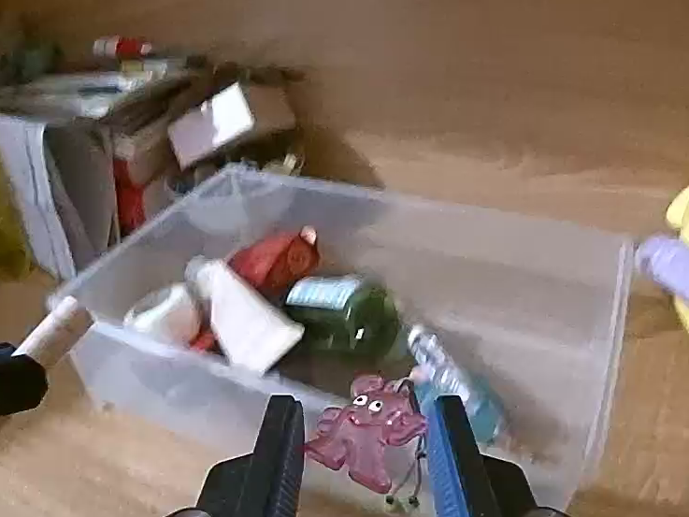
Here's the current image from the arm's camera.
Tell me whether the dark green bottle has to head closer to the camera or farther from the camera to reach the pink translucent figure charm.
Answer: closer
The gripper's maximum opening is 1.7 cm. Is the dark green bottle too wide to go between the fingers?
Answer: yes
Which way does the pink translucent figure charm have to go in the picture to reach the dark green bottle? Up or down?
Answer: up
